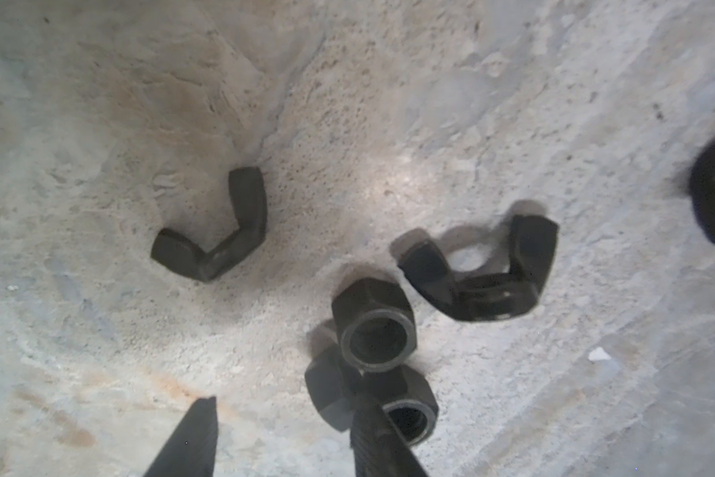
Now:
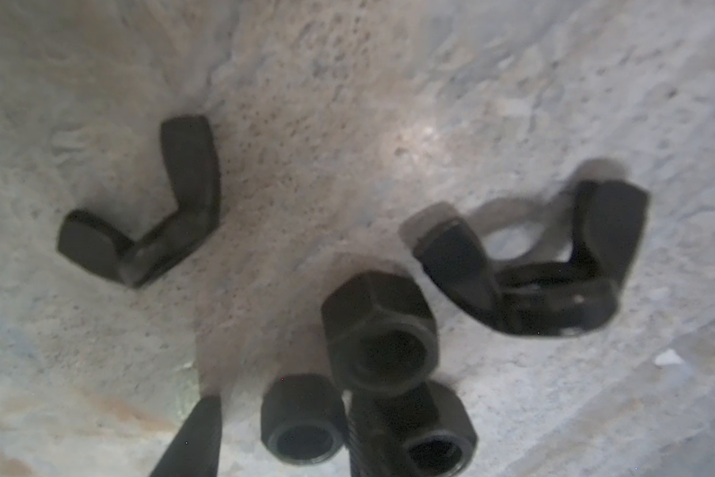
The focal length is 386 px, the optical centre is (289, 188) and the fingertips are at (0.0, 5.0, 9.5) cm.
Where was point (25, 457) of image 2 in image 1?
[92, 428]
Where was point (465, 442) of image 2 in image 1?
[429, 410]
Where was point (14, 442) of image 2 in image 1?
[86, 413]
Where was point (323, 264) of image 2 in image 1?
[334, 271]
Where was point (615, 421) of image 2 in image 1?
[565, 410]
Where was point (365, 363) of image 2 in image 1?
[362, 344]
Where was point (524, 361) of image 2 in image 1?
[486, 354]
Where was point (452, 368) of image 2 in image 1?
[431, 358]
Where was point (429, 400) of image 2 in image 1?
[400, 372]
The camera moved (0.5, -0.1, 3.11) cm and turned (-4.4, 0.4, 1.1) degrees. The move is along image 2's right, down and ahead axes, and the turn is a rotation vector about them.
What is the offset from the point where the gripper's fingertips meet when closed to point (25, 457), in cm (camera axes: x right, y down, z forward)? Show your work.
In image 1: (92, 428)
Lens distortion: small
Without the rotation = (92, 428) rotated by (4.4, -0.4, -1.1) degrees = (101, 393)
Disparity in x = 101 − 25 = 76 px
Pixels from centre = 101 − 289 = -188 px
Depth = (focal length × move right − pixels from centre × move ahead) ÷ disparity = (386 × 0.5 − (-188) × 3.11) ÷ 76 = (193 − (-584.68)) ÷ 76 = 777.68 ÷ 76 = 10.2 cm
Right of the camera ≈ -7.0 cm
Down from the camera ≈ 6.6 cm
From the fingertips = (right, down, depth) − fingertips = (-7.0, 6.6, 10.2) − (0.0, 5.0, 9.5) = (-7.0, 1.6, 0.7) cm
Would the fingertips close on that exact spot? no
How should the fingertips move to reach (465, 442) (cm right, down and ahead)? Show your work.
In image 1: (429, 410)
Lens distortion: small
Without the rotation = (429, 410) rotated by (4.4, -0.4, -1.1) degrees = (424, 369)
Disparity in y = 369 − 442 = -73 px
Pixels from centre = 369 − 188 = 181 px
Depth = (focal length × move down − pixels from centre × move ahead) ÷ disparity = (386 × (-0.1) − 181 × 3.11) ÷ (-73) = (-38.6 − 562.91) ÷ (-73) = -601.51 ÷ (-73) = 8.2 cm
Right of the camera ≈ 3.8 cm
Down from the camera ≈ 5.1 cm
From the fingertips = (right, down, depth) − fingertips = (3.8, 5.1, 8.2) − (0.0, 5.0, 9.5) = (3.8, 0.1, -1.3) cm
Would the fingertips close on that exact spot? maybe
